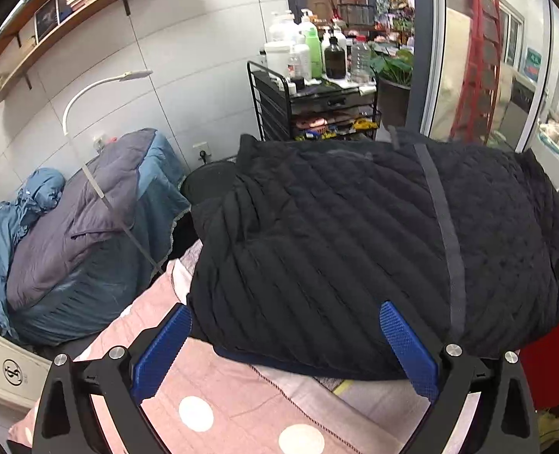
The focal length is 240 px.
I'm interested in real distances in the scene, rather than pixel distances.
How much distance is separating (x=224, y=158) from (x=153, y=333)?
1422 mm

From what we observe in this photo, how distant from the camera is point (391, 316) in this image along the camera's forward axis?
0.312ft

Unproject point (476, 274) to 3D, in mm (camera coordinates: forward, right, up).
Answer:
(149, 172, -40)

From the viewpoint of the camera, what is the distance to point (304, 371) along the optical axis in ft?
0.816

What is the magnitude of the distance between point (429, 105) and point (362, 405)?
193.7 centimetres

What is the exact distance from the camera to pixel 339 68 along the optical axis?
68.3 centimetres

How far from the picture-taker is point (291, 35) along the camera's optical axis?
2.079 ft

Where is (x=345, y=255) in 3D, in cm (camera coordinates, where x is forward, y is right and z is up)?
(20.0, 5.8, -2.5)

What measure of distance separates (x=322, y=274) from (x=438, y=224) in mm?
119

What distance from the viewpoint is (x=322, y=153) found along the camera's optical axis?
28.8 cm

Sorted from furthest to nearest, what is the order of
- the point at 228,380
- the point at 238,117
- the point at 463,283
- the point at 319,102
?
the point at 238,117
the point at 319,102
the point at 228,380
the point at 463,283

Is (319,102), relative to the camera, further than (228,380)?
Yes

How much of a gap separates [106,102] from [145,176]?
65.8 cm

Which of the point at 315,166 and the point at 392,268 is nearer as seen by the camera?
the point at 392,268

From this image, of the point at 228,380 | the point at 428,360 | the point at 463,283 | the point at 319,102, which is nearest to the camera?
the point at 428,360

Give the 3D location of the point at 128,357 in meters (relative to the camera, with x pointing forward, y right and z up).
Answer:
(0.063, -0.055, -0.047)

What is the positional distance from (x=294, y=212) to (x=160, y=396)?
428 mm

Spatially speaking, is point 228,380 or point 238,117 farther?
point 238,117

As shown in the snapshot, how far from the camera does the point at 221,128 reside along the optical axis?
4.066 feet

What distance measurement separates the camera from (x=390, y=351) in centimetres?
16.0

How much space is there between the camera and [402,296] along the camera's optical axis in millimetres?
166

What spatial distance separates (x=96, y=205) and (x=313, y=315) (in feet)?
2.675

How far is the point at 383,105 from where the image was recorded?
2001mm
